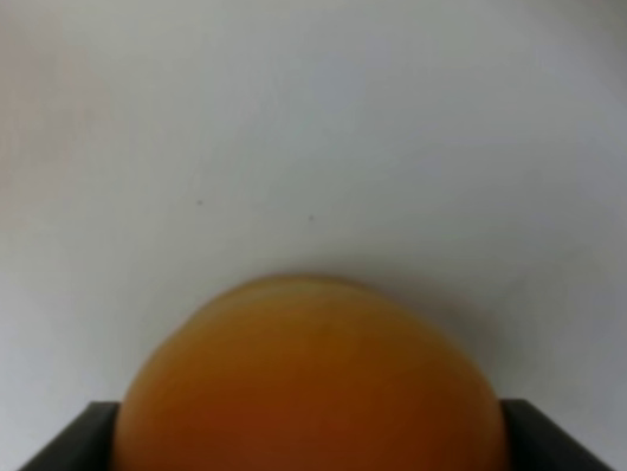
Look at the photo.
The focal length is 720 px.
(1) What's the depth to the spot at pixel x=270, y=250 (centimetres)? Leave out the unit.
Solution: 14.1
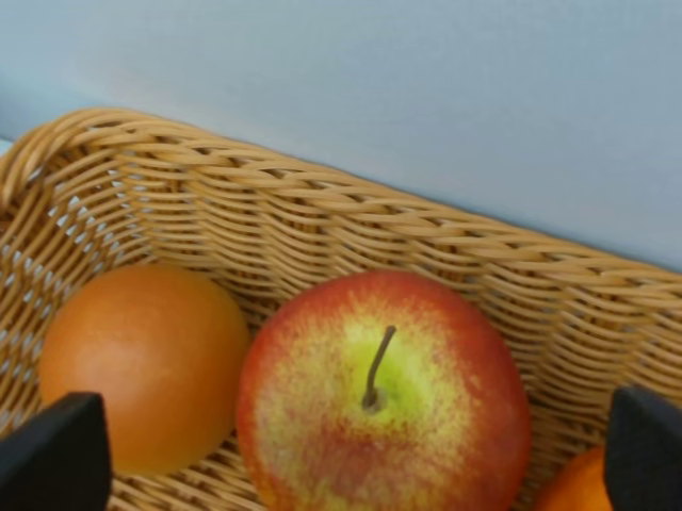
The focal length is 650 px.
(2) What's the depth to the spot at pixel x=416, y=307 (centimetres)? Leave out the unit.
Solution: 18.3
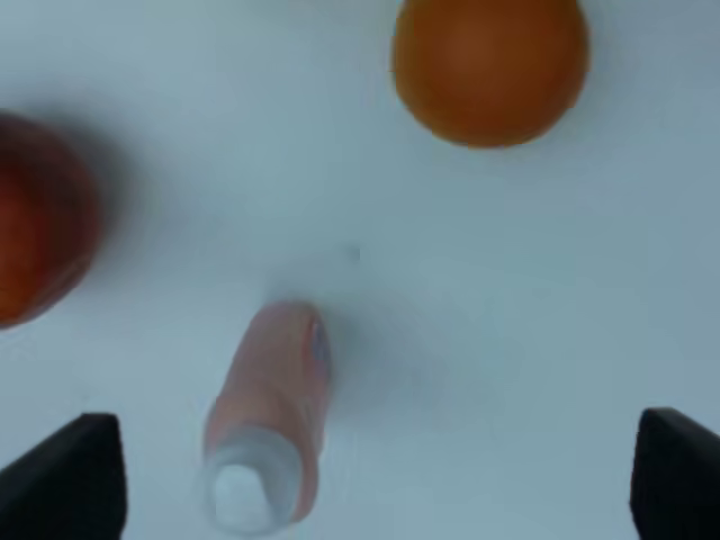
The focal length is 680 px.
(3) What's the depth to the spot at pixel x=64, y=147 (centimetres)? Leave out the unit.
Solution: 26.7
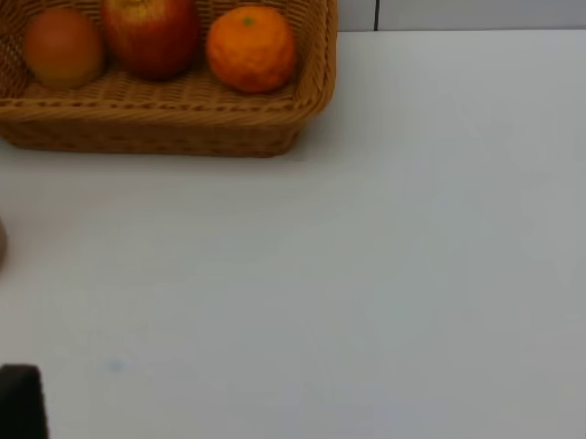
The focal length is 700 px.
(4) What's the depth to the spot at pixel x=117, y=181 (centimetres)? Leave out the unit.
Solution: 54.7
